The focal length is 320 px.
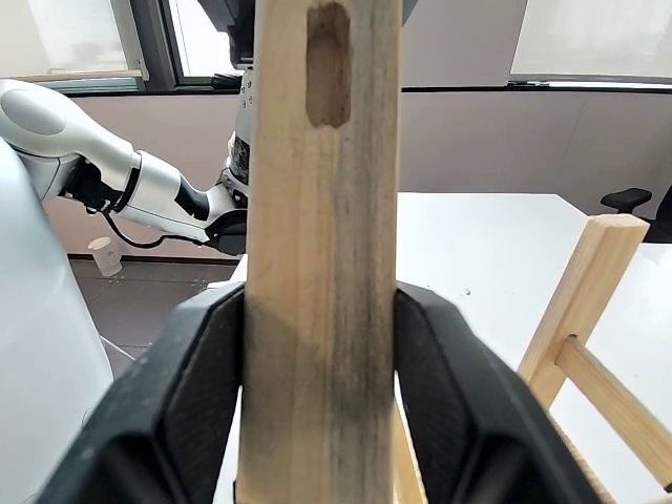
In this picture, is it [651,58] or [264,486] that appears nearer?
[264,486]

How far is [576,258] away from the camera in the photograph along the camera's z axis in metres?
0.203

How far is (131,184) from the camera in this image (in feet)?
1.065

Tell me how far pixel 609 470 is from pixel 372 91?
16.12 inches

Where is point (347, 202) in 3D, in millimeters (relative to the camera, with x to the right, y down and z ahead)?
(5, -18, 83)

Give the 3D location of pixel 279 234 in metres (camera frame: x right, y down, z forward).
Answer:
(-0.012, -0.009, 0.083)

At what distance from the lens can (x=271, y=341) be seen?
0.270 feet

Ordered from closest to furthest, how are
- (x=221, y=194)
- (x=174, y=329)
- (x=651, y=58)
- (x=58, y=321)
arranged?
(x=174, y=329) → (x=58, y=321) → (x=221, y=194) → (x=651, y=58)

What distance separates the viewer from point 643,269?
57.1cm

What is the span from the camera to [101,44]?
133.4cm

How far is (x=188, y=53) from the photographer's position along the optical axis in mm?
1371

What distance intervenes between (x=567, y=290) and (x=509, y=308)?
12.37 inches

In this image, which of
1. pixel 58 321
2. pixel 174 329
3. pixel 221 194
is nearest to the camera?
pixel 174 329

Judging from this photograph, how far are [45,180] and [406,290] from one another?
34.8cm

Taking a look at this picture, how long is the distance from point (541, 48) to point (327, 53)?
1659mm

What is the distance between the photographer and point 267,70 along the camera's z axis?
3.39 inches

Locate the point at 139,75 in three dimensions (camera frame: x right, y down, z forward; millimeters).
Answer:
(-792, -833, 1356)

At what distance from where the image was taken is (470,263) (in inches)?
23.61

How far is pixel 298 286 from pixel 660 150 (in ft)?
6.065

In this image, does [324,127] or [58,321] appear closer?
[324,127]

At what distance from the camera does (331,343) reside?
8.2cm

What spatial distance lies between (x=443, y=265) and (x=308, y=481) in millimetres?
565
